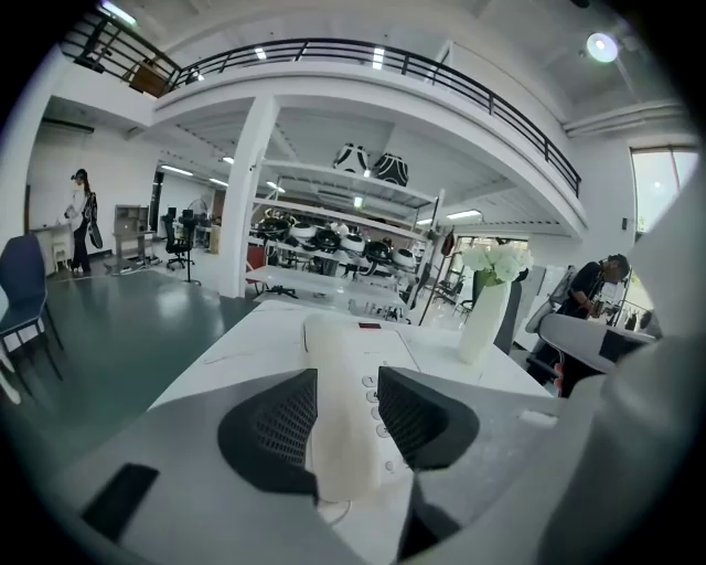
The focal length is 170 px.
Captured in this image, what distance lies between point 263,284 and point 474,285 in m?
2.670

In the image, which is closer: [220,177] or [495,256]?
[495,256]

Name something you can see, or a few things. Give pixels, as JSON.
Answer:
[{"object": "handset", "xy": [337, 381]}]

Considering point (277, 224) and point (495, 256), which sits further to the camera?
point (277, 224)

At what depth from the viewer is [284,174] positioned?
1802 mm

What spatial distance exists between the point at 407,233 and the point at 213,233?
5469mm

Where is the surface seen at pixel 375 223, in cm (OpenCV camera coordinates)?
(24.4, -60.4, 158.2)

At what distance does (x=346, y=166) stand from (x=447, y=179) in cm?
222.2

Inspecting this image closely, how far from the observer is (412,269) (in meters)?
1.762

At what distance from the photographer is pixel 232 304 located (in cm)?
159.9

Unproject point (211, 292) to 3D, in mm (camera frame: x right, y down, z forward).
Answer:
(-1718, 103, 1708)

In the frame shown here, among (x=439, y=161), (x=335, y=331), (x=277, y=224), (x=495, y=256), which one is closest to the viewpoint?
(x=335, y=331)

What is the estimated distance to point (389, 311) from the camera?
2714 millimetres

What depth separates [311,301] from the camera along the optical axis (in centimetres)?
272.1

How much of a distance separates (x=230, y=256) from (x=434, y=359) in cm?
200.5

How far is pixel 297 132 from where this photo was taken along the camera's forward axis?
2215 millimetres

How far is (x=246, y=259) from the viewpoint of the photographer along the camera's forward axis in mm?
1736

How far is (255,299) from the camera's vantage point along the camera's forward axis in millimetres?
2133
